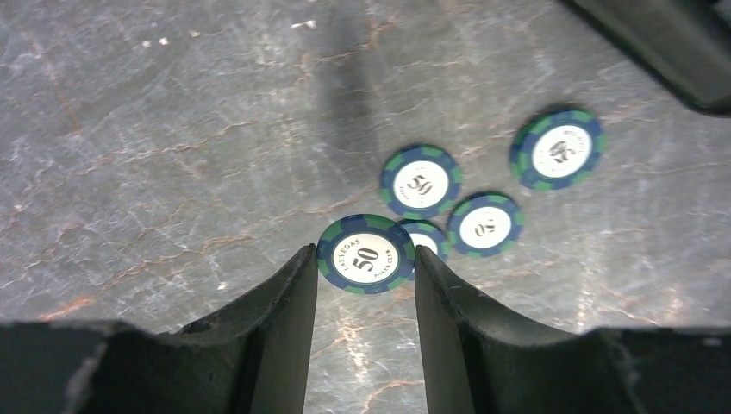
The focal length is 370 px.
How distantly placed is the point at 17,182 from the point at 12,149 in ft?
0.06

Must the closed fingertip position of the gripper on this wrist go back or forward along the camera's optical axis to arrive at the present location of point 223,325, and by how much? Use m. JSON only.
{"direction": "back", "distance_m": 0.076}

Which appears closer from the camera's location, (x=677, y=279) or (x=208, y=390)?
(x=208, y=390)

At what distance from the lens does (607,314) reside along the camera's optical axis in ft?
0.79

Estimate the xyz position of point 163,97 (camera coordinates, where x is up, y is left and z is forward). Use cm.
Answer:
(4.9, 9.1, 16.3)

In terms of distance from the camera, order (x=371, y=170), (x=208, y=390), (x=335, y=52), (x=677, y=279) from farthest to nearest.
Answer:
(x=677, y=279), (x=371, y=170), (x=335, y=52), (x=208, y=390)

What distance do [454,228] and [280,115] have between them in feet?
0.34

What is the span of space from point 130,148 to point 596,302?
0.28 metres

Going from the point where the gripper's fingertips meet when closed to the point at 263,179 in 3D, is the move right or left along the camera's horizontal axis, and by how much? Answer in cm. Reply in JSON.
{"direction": "left", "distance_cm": 5.1}

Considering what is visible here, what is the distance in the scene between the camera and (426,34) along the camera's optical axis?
0.15m

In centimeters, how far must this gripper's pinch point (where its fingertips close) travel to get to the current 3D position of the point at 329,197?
5.1

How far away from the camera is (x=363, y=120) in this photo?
0.17 meters

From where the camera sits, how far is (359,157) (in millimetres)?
180

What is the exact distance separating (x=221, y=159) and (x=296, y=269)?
0.299ft

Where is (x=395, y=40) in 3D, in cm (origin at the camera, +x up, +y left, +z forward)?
(6.9, -1.0, 15.4)

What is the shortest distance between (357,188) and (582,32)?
4.69 inches

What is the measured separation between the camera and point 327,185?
0.19 m

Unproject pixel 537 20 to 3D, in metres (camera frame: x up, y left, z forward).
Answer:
(0.077, -0.068, 0.151)

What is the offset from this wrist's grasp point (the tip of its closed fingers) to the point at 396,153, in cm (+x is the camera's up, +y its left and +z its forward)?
(4.4, -1.4, 2.9)

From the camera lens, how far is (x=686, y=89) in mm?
149

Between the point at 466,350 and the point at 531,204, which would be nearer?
the point at 466,350

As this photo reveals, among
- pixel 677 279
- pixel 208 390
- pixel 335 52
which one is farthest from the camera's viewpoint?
pixel 677 279

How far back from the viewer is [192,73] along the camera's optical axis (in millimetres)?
158

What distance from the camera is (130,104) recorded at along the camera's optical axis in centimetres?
16.4

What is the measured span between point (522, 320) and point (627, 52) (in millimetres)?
129

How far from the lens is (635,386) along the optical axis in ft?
0.10

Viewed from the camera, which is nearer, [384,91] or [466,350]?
[466,350]
